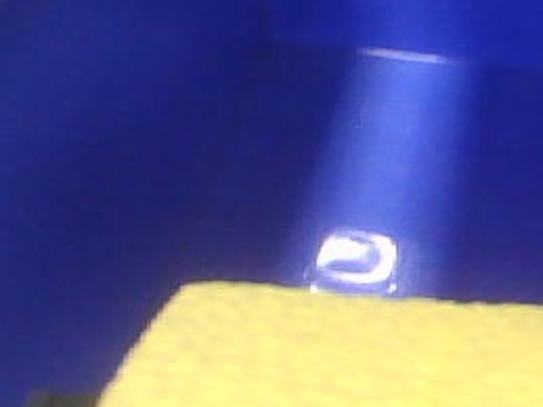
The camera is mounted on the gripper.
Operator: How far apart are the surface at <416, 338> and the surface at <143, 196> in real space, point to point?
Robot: 31 centimeters
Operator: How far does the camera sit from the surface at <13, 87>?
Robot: 30 centimeters
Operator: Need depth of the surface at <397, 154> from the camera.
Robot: 48 centimeters
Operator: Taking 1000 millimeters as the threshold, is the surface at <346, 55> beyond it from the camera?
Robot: no
